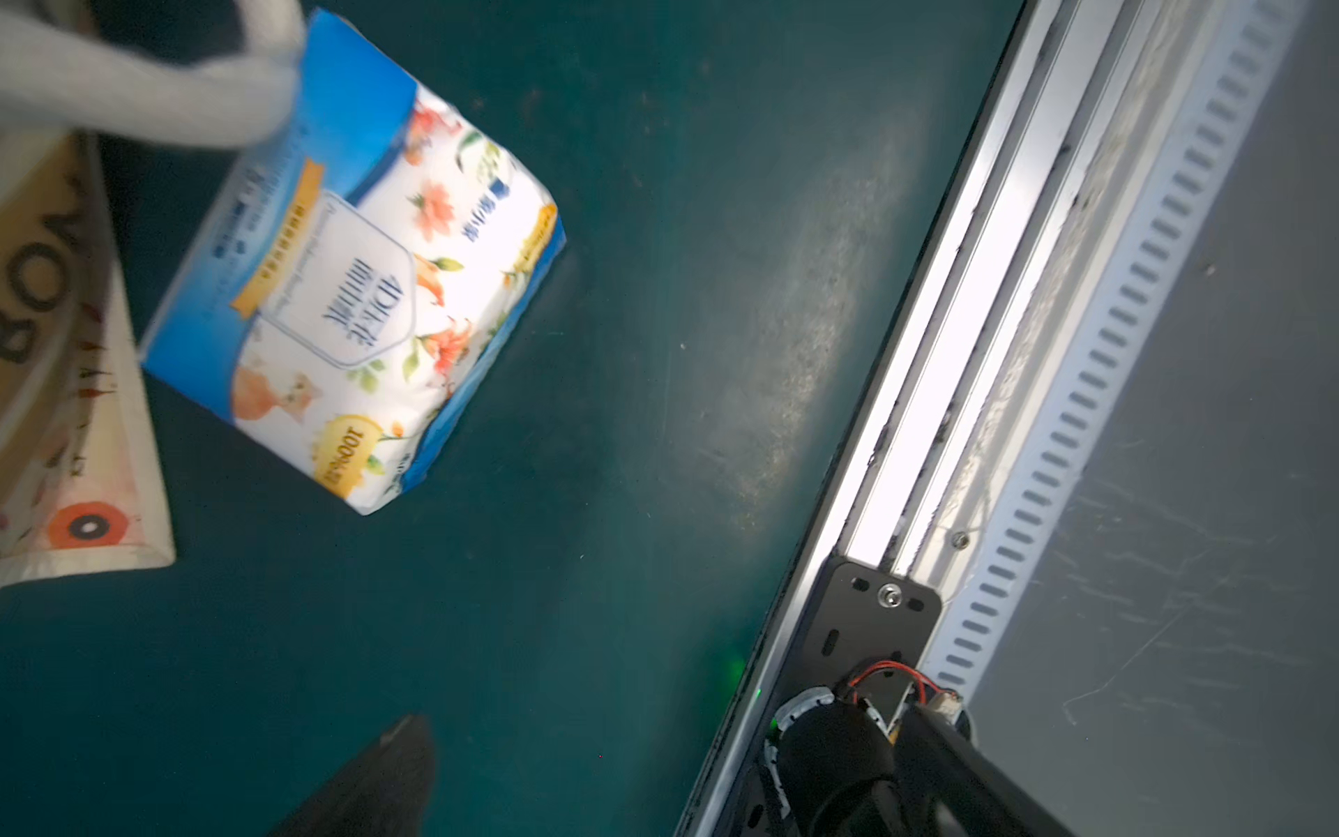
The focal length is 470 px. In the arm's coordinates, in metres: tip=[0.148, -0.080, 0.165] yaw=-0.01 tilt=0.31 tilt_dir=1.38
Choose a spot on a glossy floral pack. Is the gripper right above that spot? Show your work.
Glossy floral pack: pixel (379, 242)
Spot straight below the gripper: (646, 490)
Gap right in the image ≈ -0.086 m
Gap up in the image ≈ 0.099 m
Image right, in the arm's axes = (cos(yaw), sin(yaw)) = (cos(-0.01), sin(-0.01)) = (1.000, -0.010)
Image up, in the arm's axes = (-sin(yaw), cos(yaw)) = (0.010, 1.000)
Move = gap right · image right + gap up · image up = -0.086 · (1.000, -0.010) + 0.099 · (0.010, 1.000) = (-0.085, 0.100) m
New position = tip + move = (0.148, -0.080) + (-0.085, 0.100) = (0.063, 0.020) m
Length of the move = √((-0.085)² + 0.100²) = 0.131 m
Lined up (within 0.02 m)? 0.131 ≥ 0.02, so no
